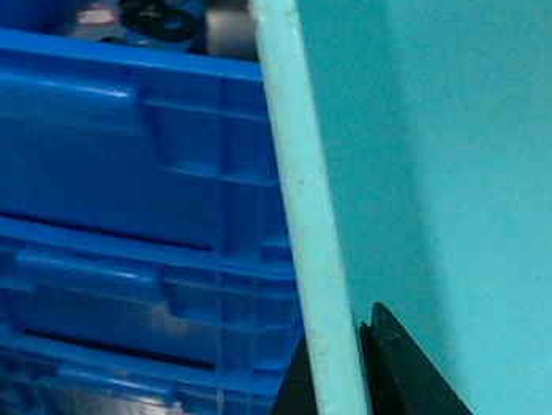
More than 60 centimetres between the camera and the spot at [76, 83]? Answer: no
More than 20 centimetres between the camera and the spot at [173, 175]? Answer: yes
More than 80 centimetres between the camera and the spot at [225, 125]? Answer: no
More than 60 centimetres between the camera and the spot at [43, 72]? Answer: no
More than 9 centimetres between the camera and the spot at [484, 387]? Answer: yes
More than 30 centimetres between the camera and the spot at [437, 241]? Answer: no
